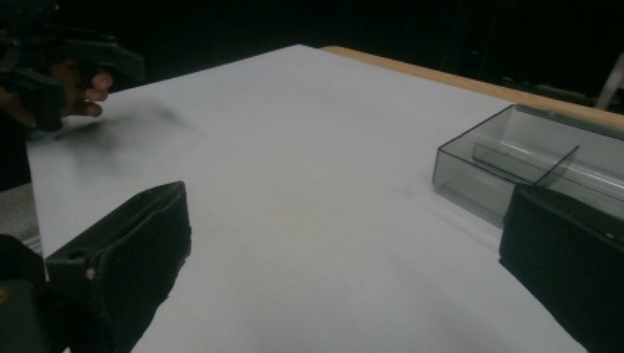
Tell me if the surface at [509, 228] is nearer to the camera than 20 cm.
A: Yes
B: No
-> A: Yes
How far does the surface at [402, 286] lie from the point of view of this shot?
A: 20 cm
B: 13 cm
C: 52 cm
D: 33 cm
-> A: 20 cm
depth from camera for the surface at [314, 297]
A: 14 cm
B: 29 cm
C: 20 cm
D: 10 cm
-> C: 20 cm
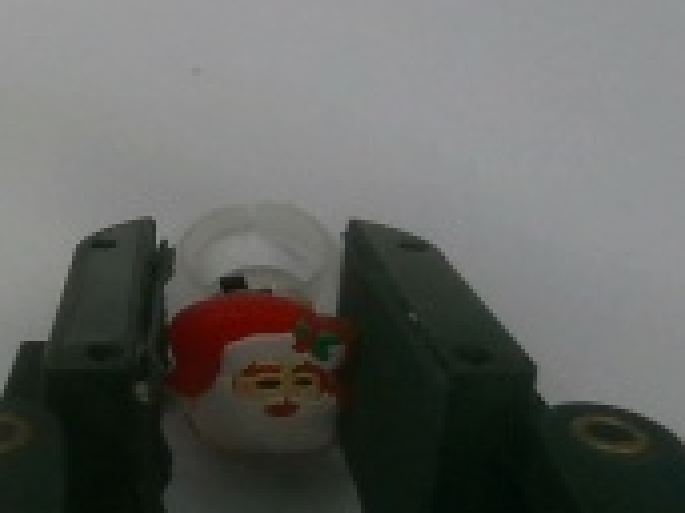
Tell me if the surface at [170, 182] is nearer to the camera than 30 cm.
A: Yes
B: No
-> A: Yes
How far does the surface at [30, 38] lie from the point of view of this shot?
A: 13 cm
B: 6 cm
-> A: 13 cm
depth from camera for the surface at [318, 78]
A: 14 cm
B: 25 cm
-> A: 14 cm
